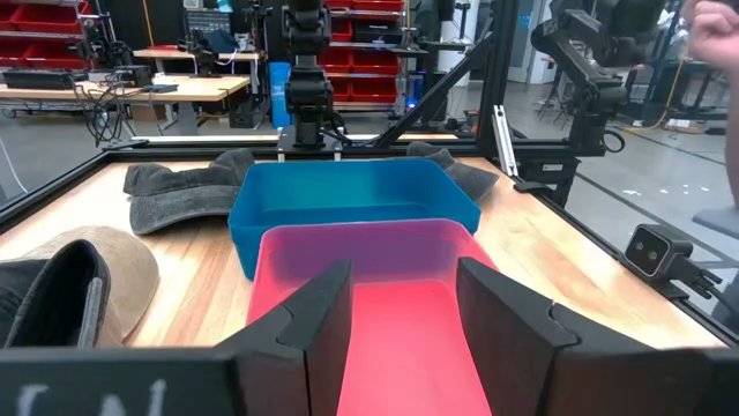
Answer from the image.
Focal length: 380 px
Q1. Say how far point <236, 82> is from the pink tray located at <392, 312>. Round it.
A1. 214 cm

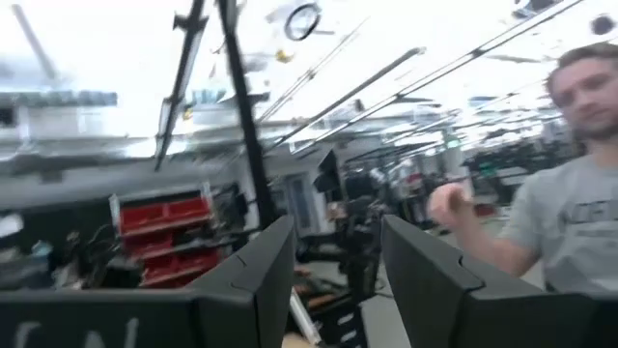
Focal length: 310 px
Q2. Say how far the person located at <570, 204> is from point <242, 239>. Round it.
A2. 348 cm

